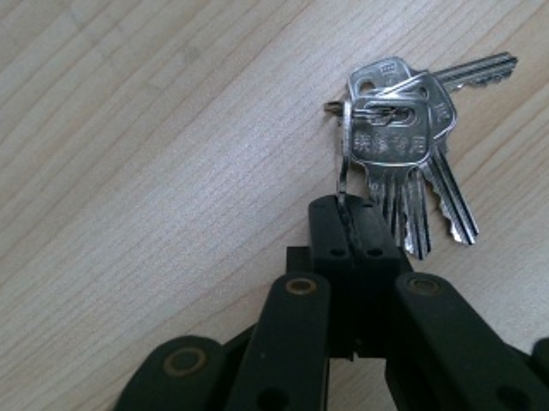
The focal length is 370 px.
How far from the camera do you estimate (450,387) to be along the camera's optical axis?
0.049 meters

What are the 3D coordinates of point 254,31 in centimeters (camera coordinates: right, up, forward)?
(-0.6, 5.4, 11.5)

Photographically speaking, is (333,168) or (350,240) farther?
(333,168)

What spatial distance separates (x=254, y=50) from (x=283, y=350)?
92mm

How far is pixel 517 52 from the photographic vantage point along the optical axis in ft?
0.353

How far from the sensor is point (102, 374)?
0.388 ft

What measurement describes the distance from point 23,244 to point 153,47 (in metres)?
0.074

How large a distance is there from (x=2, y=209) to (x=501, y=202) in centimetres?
15.4

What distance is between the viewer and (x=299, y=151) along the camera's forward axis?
11.3 cm

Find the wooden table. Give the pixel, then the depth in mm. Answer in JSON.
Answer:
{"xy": [110, 129], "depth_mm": 119}

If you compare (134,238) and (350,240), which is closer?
(350,240)

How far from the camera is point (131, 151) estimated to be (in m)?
0.118

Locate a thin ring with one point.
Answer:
[343, 161]

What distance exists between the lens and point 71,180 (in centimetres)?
12.0

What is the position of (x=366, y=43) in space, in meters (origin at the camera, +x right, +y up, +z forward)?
(0.028, 0.050, 0.112)

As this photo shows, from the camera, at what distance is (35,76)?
12.2cm

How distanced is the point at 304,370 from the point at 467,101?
3.78 inches

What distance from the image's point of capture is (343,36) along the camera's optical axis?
0.370ft
